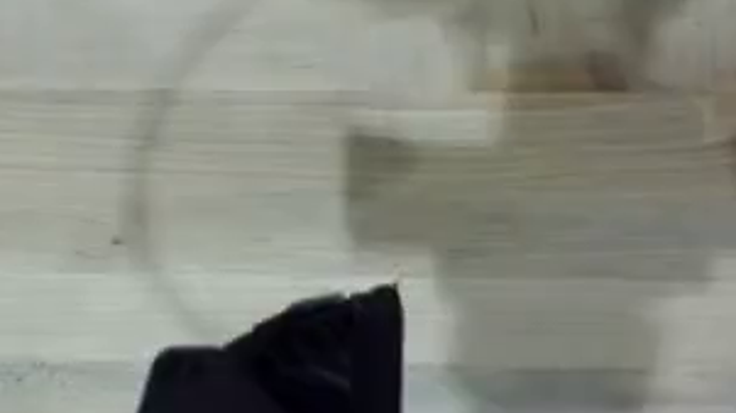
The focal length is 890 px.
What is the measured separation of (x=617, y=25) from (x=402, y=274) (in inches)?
6.21

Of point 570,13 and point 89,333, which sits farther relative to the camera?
point 89,333

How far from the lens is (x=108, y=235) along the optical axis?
45.5 cm

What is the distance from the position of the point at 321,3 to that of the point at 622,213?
0.580 ft

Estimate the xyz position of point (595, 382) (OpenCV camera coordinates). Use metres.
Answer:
(0.116, 0.089, 0.444)

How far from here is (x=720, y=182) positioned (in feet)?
1.39

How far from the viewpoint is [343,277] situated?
44.7cm

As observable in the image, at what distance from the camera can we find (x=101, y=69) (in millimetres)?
442

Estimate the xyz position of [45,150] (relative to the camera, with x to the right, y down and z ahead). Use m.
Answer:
(-0.160, -0.028, 0.450)

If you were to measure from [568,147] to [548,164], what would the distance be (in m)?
0.01

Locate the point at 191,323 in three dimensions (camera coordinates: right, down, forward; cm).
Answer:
(-9.0, 6.0, 45.8)

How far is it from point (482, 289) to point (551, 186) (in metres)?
0.06

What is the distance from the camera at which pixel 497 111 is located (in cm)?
42.8

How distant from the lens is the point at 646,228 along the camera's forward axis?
43.0 cm

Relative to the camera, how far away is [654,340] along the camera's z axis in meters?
0.44

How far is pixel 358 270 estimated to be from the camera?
446 mm

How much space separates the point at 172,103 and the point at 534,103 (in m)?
0.18

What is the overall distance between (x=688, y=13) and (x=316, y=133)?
0.18 meters

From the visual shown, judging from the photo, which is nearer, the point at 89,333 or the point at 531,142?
the point at 531,142

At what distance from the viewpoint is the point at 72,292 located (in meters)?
0.46
